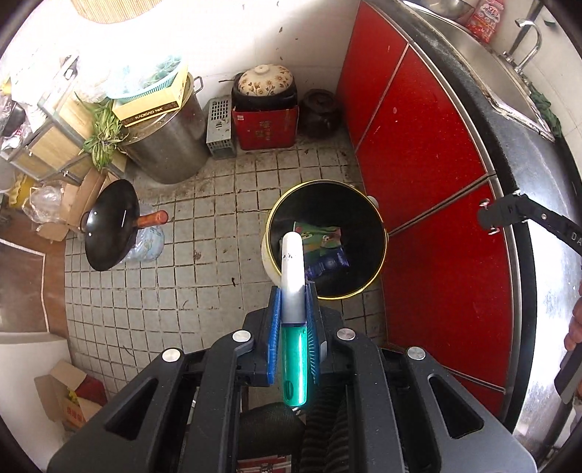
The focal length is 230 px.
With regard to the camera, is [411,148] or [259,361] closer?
[259,361]

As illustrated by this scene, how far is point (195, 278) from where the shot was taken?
895 mm

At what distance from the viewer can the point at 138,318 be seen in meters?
0.838

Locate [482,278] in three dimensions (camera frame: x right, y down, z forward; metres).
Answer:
(0.357, 0.079, 0.309)

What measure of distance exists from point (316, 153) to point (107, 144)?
0.911 meters

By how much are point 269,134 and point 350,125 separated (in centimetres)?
36.2

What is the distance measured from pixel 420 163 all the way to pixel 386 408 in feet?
1.886

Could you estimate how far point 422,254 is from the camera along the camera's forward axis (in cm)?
52.4

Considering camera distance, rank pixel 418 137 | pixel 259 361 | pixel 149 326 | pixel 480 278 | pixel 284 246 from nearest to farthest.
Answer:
pixel 259 361 → pixel 284 246 → pixel 480 278 → pixel 418 137 → pixel 149 326

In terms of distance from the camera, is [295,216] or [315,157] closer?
[295,216]

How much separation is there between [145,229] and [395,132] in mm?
926

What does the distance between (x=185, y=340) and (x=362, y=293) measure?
78.2cm

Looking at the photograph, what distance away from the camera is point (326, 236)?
0.602m

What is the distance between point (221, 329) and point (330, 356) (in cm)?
90.5

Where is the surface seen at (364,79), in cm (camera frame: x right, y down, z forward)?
(26.9, -57.0, 65.4)

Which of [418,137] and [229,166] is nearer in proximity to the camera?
[418,137]

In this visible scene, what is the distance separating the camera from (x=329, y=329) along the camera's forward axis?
8.2cm

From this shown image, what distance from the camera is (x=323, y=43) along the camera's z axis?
2.278 feet

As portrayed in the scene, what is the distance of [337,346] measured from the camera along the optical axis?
73 mm

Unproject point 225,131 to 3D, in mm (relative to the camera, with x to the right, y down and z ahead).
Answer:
(-283, -458, 889)

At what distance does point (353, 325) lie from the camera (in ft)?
2.825

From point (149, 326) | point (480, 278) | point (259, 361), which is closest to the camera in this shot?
point (259, 361)

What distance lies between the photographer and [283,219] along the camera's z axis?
0.537m
